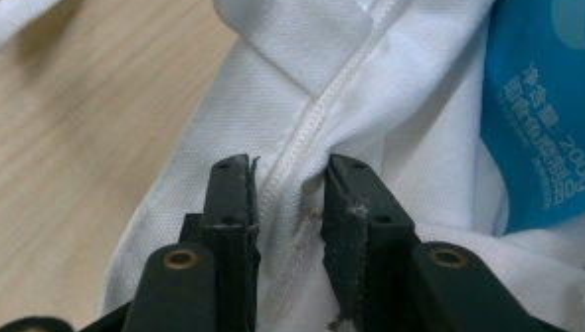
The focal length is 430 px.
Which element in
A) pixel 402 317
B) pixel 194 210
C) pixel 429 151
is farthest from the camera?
pixel 429 151

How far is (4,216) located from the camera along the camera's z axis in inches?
4.81

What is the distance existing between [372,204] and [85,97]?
108mm

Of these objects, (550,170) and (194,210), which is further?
(550,170)

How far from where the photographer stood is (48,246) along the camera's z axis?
0.12m

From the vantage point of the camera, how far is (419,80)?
12.2cm

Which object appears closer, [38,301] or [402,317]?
[402,317]

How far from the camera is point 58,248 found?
12.1cm

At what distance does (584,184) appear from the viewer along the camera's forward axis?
0.454 feet

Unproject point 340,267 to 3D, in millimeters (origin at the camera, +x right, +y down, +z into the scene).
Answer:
(10, 21, 89)

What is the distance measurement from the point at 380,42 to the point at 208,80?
6.2 cm

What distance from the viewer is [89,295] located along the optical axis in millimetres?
116

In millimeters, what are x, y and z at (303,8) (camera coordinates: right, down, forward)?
(2, -40, 108)

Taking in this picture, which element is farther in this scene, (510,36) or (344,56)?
(510,36)

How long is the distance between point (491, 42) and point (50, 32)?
162 millimetres

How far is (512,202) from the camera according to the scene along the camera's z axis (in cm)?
15.5

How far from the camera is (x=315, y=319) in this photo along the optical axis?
0.323ft

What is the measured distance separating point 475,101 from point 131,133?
0.390 ft

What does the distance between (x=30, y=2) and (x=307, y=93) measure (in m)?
0.11

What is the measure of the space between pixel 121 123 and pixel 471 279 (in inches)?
4.53

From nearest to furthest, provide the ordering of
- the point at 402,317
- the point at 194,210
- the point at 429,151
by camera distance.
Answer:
the point at 402,317 → the point at 194,210 → the point at 429,151

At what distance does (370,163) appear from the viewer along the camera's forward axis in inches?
5.29

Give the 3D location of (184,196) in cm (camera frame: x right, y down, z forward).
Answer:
(-2.9, 0.8, 11.2)
